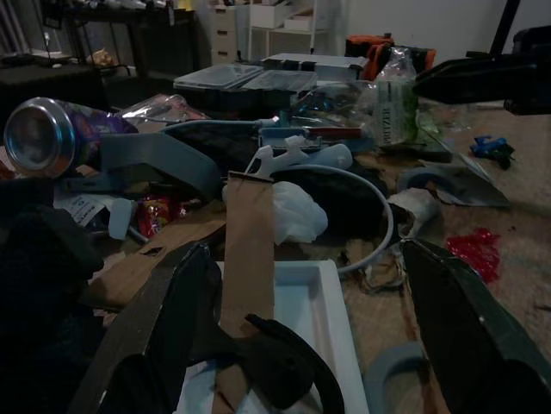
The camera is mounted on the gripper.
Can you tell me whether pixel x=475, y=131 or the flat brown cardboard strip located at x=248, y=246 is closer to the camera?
That's the flat brown cardboard strip located at x=248, y=246.

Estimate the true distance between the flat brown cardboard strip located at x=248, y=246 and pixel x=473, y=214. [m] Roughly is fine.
Best guess: 0.21 meters.

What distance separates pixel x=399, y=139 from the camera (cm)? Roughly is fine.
That's 38 centimeters.

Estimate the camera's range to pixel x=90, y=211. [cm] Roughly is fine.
Roughly 26 centimeters from the viewpoint.

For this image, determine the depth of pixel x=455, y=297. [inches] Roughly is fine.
3 inches.

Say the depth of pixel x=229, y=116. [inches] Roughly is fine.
It's about 14 inches away.

